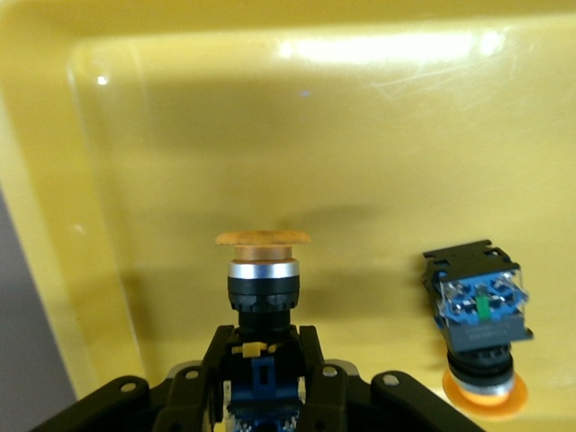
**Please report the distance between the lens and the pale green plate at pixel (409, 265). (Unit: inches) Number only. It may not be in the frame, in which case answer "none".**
none

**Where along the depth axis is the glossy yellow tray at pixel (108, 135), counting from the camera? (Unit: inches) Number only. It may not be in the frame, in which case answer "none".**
6.3

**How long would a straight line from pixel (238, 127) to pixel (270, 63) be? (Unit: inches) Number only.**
1.2

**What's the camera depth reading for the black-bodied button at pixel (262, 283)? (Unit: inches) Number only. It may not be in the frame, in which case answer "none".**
5.2

